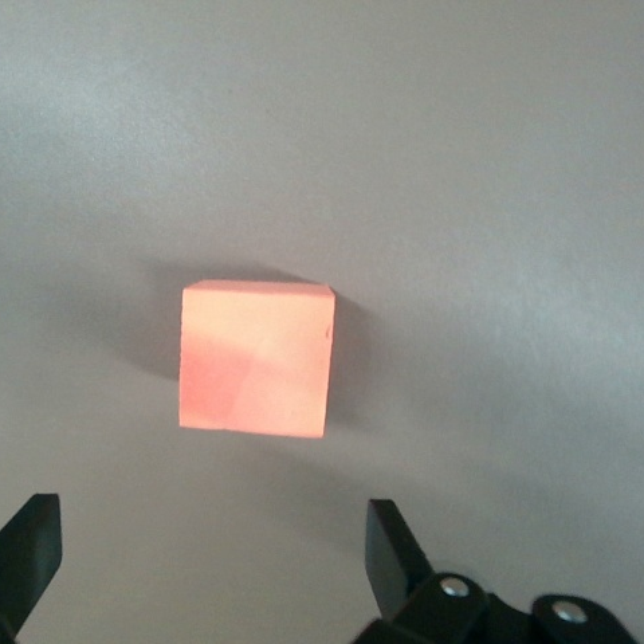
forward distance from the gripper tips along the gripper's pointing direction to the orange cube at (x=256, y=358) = 5.4 cm
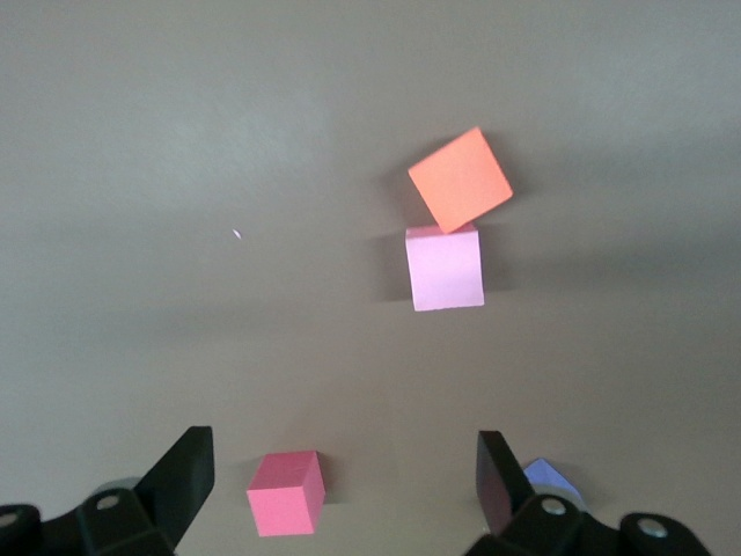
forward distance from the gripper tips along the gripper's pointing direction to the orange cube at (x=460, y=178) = 20.1 cm
